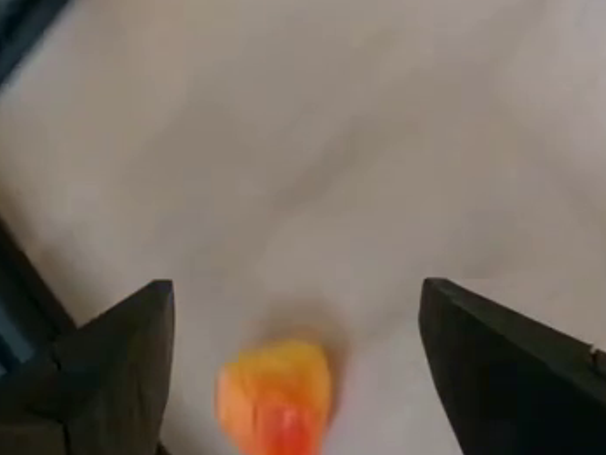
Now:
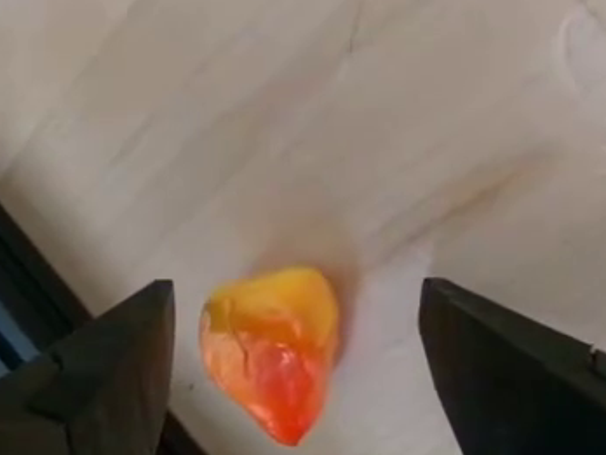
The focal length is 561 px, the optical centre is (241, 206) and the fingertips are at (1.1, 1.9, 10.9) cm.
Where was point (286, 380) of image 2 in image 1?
[287, 437]
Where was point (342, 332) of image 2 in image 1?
[335, 398]
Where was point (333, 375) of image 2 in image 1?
[327, 435]
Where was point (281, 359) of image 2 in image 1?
[283, 418]
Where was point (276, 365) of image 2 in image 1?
[279, 423]
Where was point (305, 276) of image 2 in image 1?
[305, 348]
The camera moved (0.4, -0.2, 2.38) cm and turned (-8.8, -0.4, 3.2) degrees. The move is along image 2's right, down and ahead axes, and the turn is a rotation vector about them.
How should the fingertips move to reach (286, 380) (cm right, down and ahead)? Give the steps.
Match in image 1: (287, 437)
Lens distortion: small
Without the rotation = (287, 437) rotated by (8.8, 0.4, -3.2) degrees = (299, 339)
Disparity in y = 339 - 380 = -41 px
Pixels from centre = 339 - 206 = 133 px
Depth = (focal length * move down - pixels from centre * move ahead) / disparity = (561 * (-0.2) - 133 * 2.38) / (-41) = (-112.2 - 316.54) / (-41) = -428.74 / (-41) = 10.5 cm
Right of the camera = (x - centre x) * depth / focal length = (286 - 241) * 10.5 / 561 = 0.8 cm
Down from the camera = (y - centre y) * depth / focal length = (380 - 206) * 10.5 / 561 = 3.3 cm
From the fingertips = (right, down, depth) - fingertips = (0.8, 3.3, 10.5) - (1.1, 1.9, 10.9) = (-0.3, 1.4, -0.4) cm
If I closed now, would that point be between the fingertips? maybe
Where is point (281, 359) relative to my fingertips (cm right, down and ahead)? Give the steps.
Match in image 1: (283, 418)
Lens distortion: small
Without the rotation = (283, 418) rotated by (8.8, 0.4, -3.2) degrees = (294, 322)
Disparity in y = 322 - 359 = -37 px
Pixels from centre = 322 - 206 = 116 px
Depth = (focal length * move down - pixels from centre * move ahead) / disparity = (561 * (-0.2) - 116 * 2.38) / (-37) = (-112.2 - 276.08) / (-37) = -388.28 / (-37) = 10.5 cm
Right of the camera = (x - centre x) * depth / focal length = (281 - 241) * 10.5 / 561 = 0.7 cm
Down from the camera = (y - centre y) * depth / focal length = (359 - 206) * 10.5 / 561 = 2.9 cm
From the fingertips = (right, down, depth) - fingertips = (0.7, 2.9, 10.5) - (1.1, 1.9, 10.9) = (-0.4, 1.0, -0.4) cm
If I closed now, would that point be between the fingertips? yes
